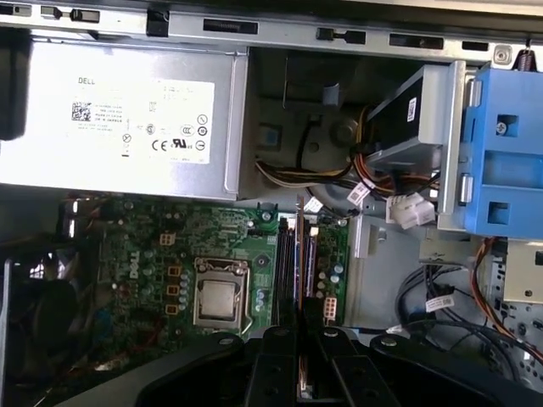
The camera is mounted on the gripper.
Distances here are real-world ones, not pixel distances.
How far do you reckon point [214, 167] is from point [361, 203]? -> 19.0 centimetres.
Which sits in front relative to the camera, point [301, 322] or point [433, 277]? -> Point [301, 322].
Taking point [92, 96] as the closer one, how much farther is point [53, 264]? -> 4.5 centimetres.
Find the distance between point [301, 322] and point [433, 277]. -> 24.4 centimetres.
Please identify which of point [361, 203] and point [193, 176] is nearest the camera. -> Point [193, 176].
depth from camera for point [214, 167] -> 17.6 centimetres.
